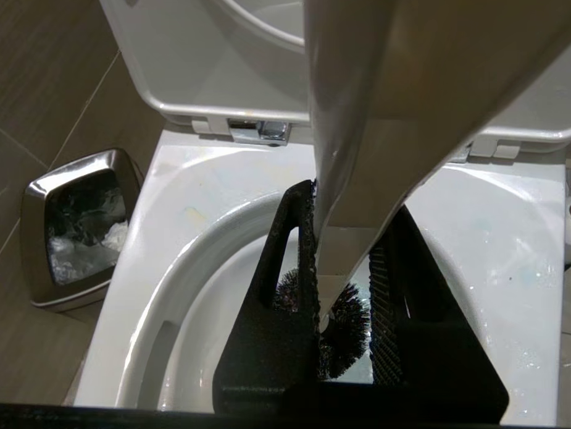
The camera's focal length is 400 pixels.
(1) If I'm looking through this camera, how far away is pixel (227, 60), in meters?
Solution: 0.34
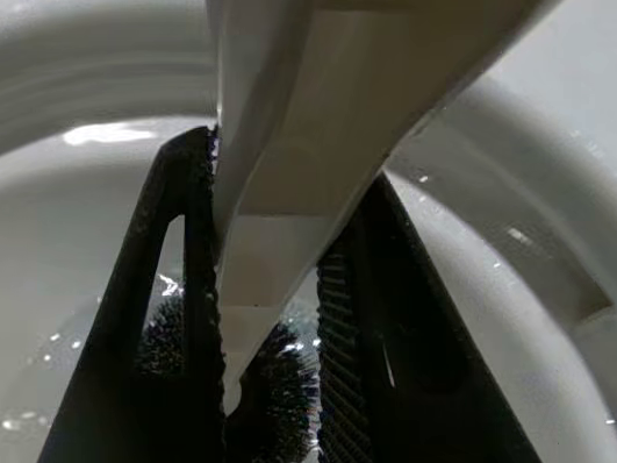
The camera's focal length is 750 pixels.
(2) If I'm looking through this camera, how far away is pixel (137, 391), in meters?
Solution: 0.08
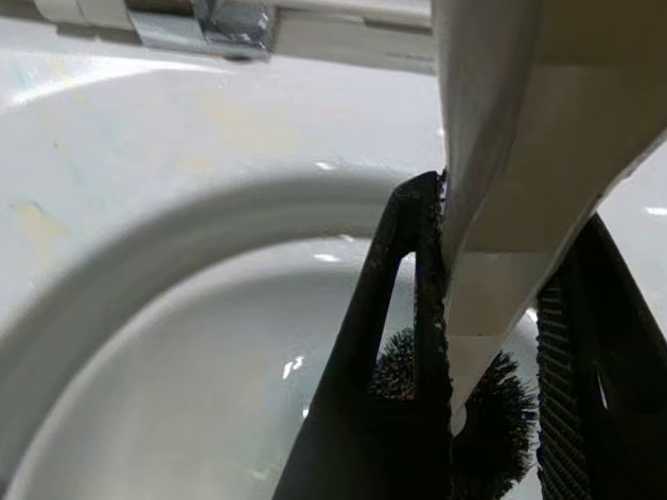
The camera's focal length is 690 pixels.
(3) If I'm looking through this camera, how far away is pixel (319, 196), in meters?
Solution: 0.29
